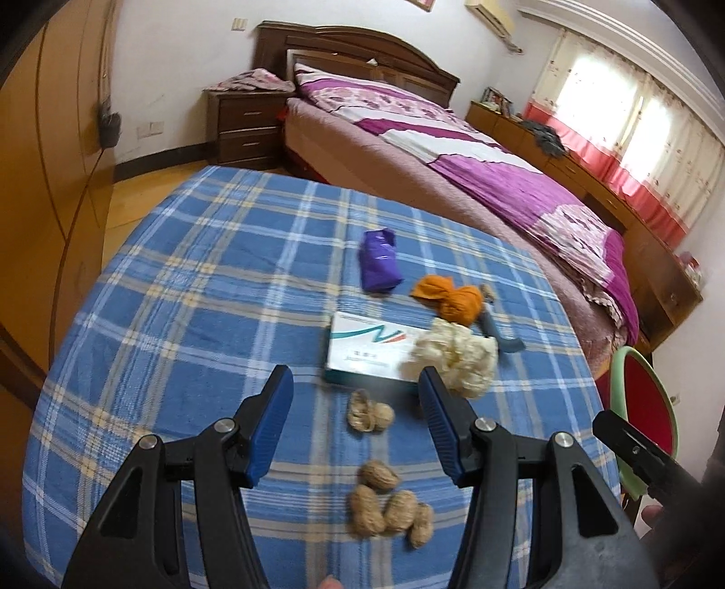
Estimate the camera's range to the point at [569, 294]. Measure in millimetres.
Approx. 604 mm.
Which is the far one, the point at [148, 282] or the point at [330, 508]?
The point at [148, 282].
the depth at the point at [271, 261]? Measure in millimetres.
Approx. 244 mm.
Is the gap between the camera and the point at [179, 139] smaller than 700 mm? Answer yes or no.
No.
